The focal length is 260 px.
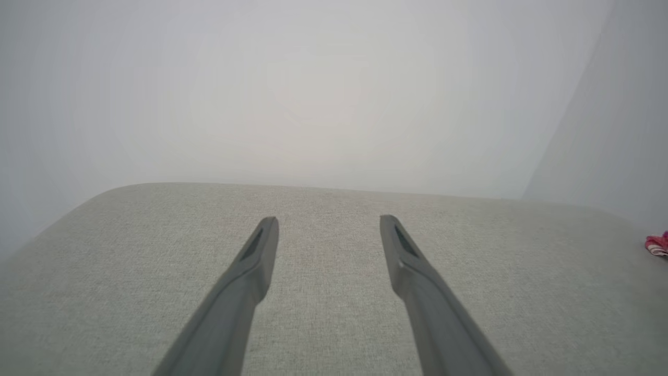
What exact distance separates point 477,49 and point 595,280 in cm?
51.1

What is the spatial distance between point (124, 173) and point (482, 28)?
2.959ft

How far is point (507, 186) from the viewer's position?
2.467 feet

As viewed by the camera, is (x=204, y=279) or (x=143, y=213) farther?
(x=143, y=213)

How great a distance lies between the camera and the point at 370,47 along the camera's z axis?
545 millimetres

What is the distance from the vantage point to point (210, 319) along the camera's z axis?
61 millimetres

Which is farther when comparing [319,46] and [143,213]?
[319,46]

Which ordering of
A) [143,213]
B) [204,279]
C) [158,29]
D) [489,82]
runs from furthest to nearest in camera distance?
[489,82] → [158,29] → [143,213] → [204,279]

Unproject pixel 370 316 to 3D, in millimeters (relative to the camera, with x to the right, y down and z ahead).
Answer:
(32, 111, 239)

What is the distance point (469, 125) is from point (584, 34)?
1.071ft

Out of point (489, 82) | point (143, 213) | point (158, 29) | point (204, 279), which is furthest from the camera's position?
point (489, 82)

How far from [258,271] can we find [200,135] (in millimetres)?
616

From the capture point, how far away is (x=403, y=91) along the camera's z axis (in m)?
0.597

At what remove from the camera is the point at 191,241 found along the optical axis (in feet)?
1.007

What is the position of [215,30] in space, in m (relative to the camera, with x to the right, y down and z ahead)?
(-0.242, -0.334, 0.498)

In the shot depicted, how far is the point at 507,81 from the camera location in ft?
1.999

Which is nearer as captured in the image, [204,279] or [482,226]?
[204,279]

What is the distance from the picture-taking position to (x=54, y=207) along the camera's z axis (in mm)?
631

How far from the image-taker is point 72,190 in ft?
2.024

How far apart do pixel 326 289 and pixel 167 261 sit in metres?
0.177

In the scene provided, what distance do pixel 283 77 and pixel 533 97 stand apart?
0.620m

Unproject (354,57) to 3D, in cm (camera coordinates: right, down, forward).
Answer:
(3.7, -30.3, 55.1)

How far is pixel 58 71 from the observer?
494 millimetres
